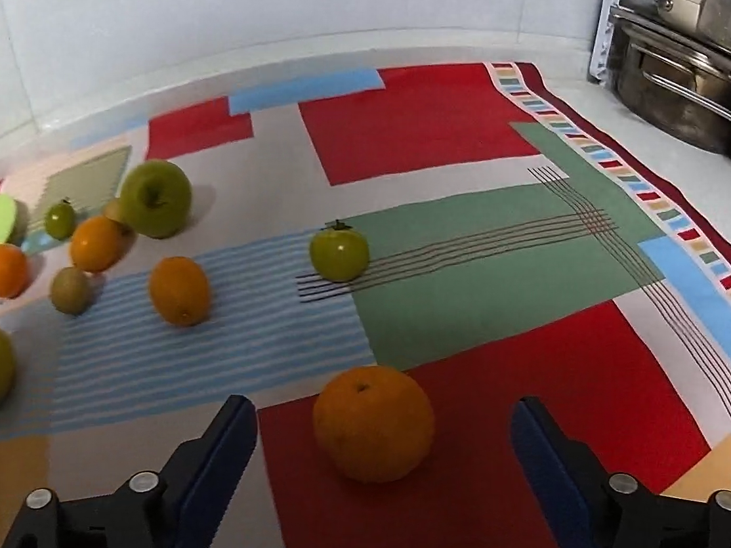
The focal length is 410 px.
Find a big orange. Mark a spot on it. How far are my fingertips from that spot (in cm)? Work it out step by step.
Where the fingertips would meet: at (386, 399), depth ≈ 12.9 cm
Big orange: at (371, 415), depth ≈ 12.2 cm
Ahead = object depth - fingertip depth = 12.2 - 12.9 = -0.7 cm
Right of the fingertips ≈ -0.5 cm
Down from the fingertips ≈ 0.3 cm
Straight-line distance = √(ahead² + right² + down²) = √((-0.7)² + (-0.5)² + 0.3²) = 0.9 cm
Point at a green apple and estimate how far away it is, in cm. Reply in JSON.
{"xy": [156, 190], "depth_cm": 20.7}
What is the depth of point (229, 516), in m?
0.125
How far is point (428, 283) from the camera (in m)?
0.204
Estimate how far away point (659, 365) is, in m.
0.167
